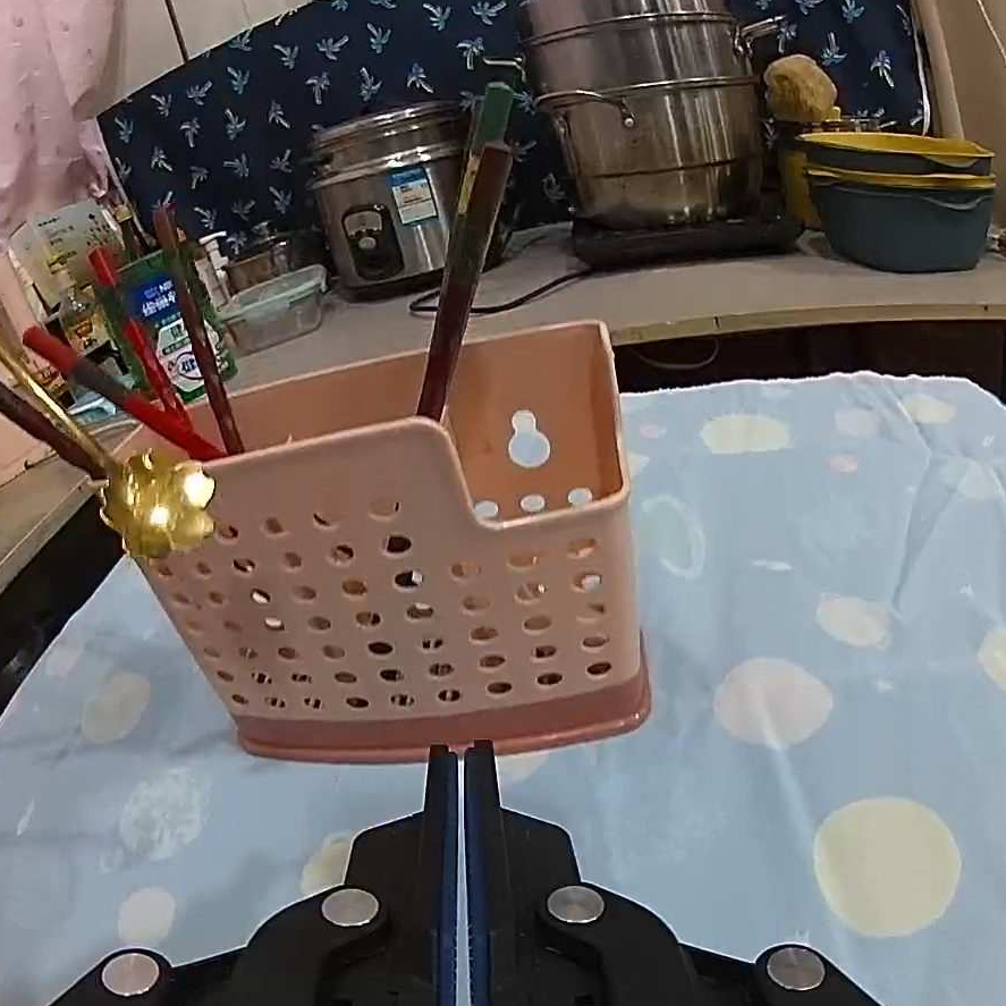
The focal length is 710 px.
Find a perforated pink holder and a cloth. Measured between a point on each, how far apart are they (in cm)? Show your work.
Perforated pink holder: pixel (404, 581), depth ≈ 23.3 cm
Cloth: pixel (946, 744), depth ≈ 21.3 cm
Gap in the image plane ≈ 20.9 cm
Depth gap = 23.3 − 21.3 = 2.0 cm
Straight-line distance = √(gap in the image plane² + depth gap²) = √(20.9² + 2.0²) = 21.0 cm
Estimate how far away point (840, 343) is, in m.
0.62
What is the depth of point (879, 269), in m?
0.60
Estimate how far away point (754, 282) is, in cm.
62.6
